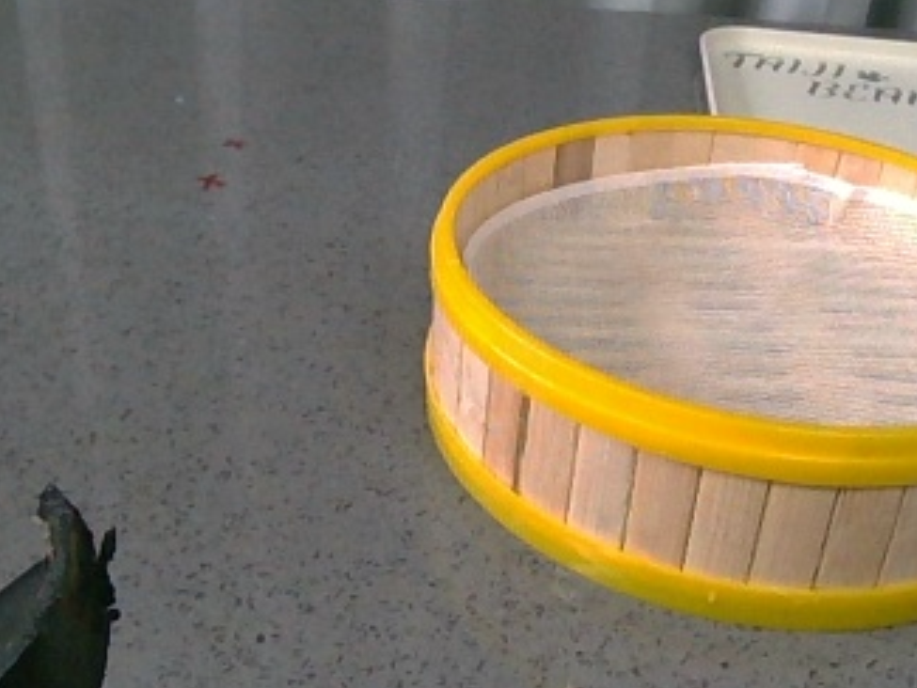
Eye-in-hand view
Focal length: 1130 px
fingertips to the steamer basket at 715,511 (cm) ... 20.3
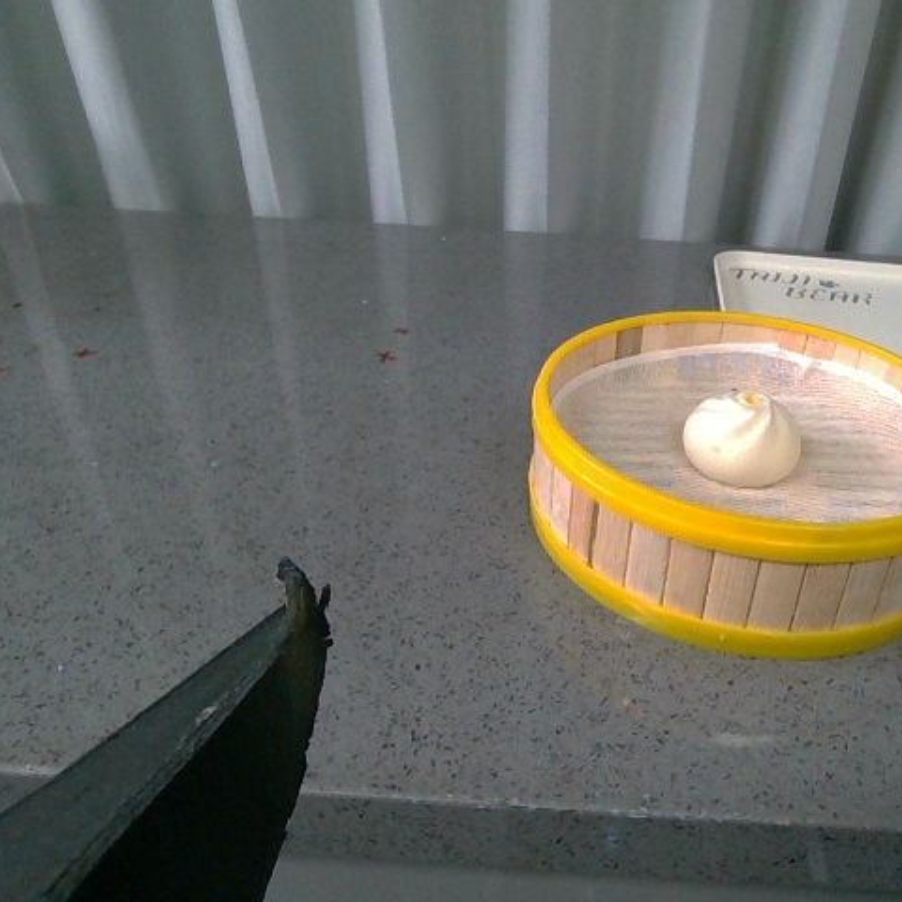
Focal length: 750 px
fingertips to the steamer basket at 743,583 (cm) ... 20.1
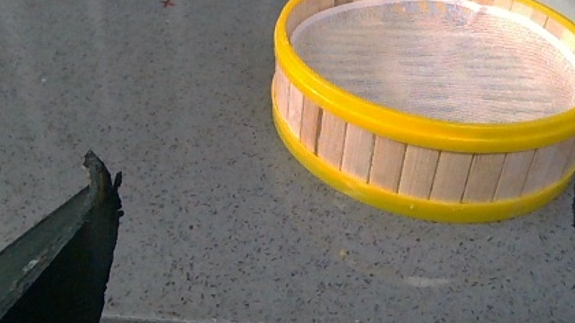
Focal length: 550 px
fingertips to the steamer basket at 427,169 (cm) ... 20.3
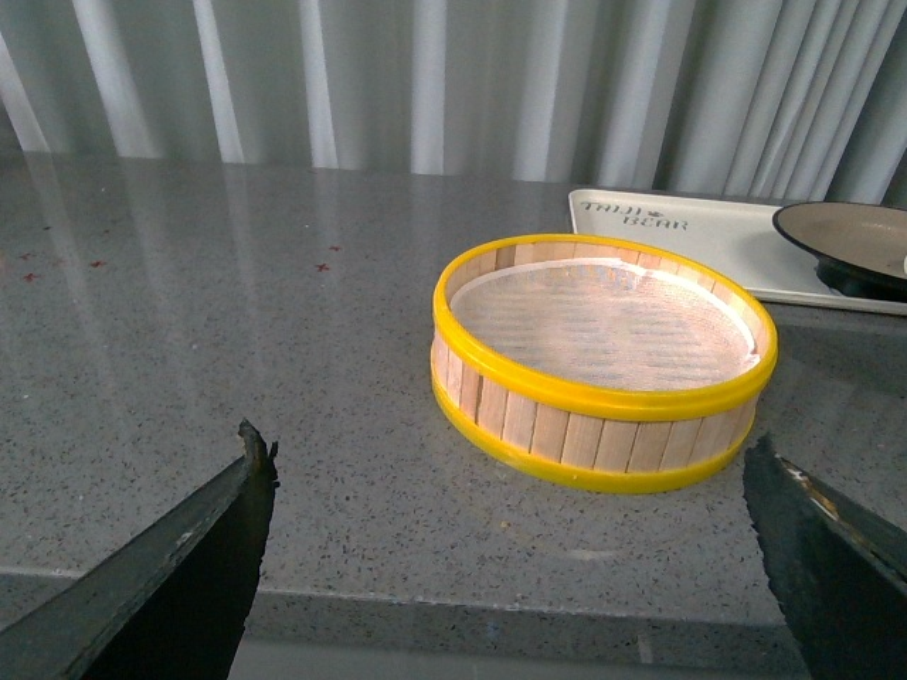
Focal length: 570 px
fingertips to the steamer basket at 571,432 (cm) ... 20.2
